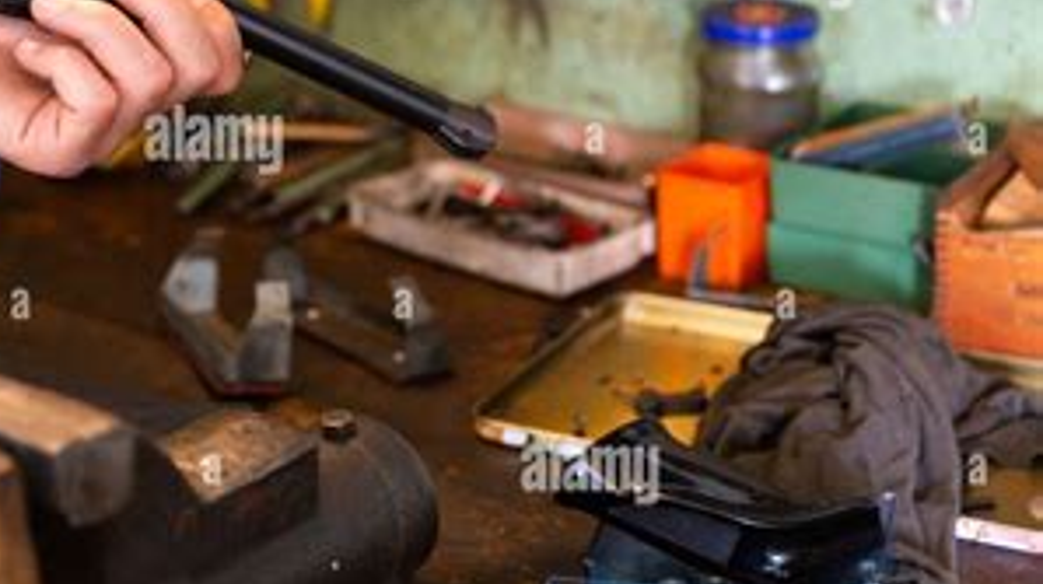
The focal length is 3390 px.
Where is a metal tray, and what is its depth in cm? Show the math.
Location: (617, 368)
Edge pixels: (477, 428), (768, 316)
Span in pixels = √((768 − 477)² + (428 − 316)²) = 312 px
Real span ≈ 20.8 cm
Distance = focal length × real span ÷ span in pixels = 3390 × 20.8 ÷ 312 = 226.0 cm
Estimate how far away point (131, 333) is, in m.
2.352
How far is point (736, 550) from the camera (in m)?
1.852
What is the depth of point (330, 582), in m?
1.629
